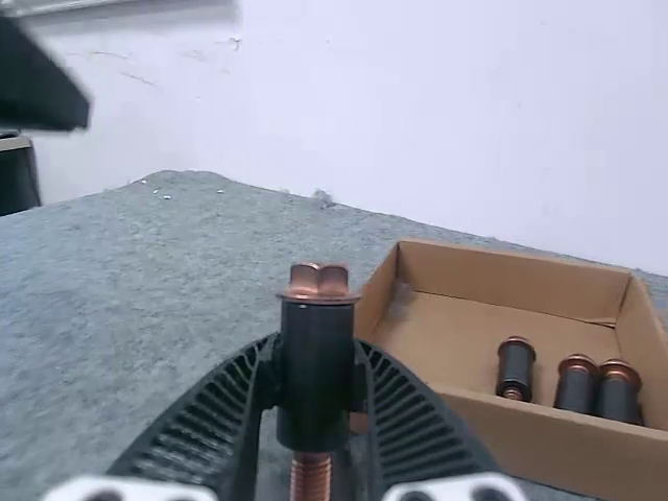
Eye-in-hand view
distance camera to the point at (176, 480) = 3.0 inches
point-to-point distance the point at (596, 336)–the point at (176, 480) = 12.1 inches
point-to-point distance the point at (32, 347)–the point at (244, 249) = 7.0 inches
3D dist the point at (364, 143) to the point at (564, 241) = 8.7 inches
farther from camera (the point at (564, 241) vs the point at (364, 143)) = the point at (364, 143)
